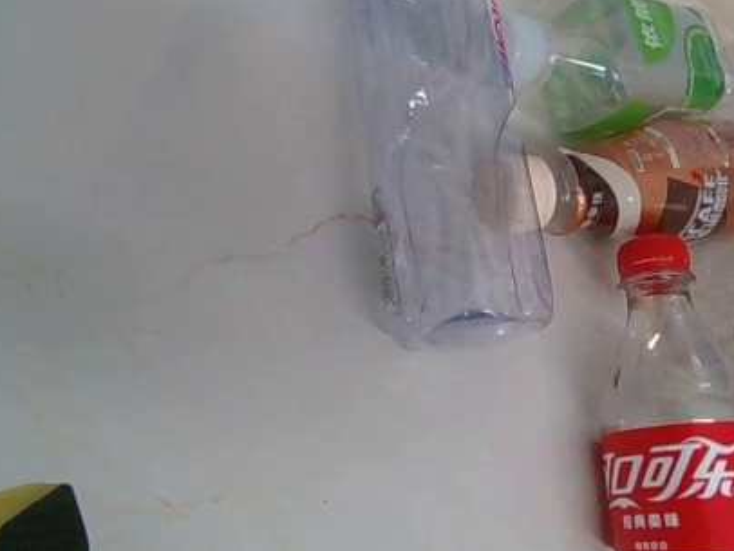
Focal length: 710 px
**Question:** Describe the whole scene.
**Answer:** Several plastic bottles lie on a pale surface marked with thin brownish lines, mostly toward the top and right. One is clear and looks crushed, one has green on its label, one has a brown and orange label, and one has a red cap and red label. A black and yellow tip shows at the lower left corner.

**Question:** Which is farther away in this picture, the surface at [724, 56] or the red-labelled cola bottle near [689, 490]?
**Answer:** the surface at [724, 56]

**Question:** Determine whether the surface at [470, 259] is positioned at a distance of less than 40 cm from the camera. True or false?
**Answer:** true

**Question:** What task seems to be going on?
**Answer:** Probably picking up or sorting plastic bottles

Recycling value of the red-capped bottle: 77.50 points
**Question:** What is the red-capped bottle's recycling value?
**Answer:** 77.50 points

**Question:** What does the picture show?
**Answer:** It shows a close view of several plastic drink bottles lying on a pale, marked surface, with a dark and yellow tip in one corner.

